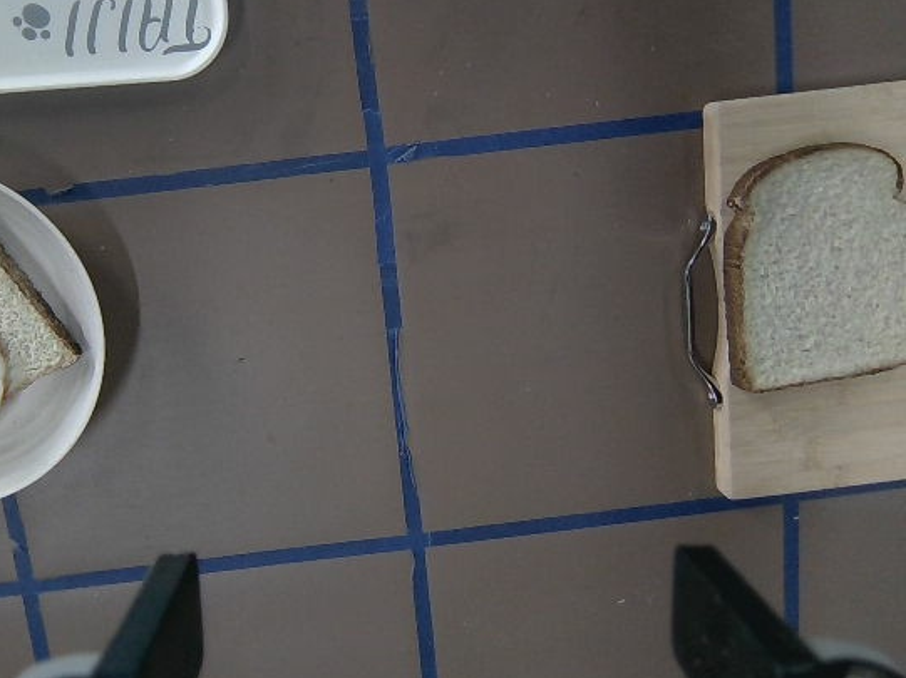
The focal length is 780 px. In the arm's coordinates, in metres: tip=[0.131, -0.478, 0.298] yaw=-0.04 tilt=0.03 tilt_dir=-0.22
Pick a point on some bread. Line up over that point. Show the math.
Bread: pixel (814, 236)
Spot straight below the gripper: (380, 325)
Gap right in the picture ≈ 0.242 m
Gap up in the picture ≈ 0.049 m
Picture right, in the arm's axes = (cos(yaw), sin(yaw)) = (cos(-0.04), sin(-0.04)) = (0.999, -0.040)
Picture up, in the arm's axes = (-sin(yaw), cos(yaw)) = (0.040, 0.999)
Move = gap right × picture right + gap up × picture up = 0.242 × (0.999, -0.040) + 0.049 × (0.040, 0.999) = (0.244, 0.039) m
New position = tip + move = (0.131, -0.478) + (0.244, 0.039) = (0.375, -0.439) m
Length of the move = √(0.244² + 0.039²) = 0.247 m
Lined up before the move (within 0.02 m)? 0.247 ≥ 0.02, so no
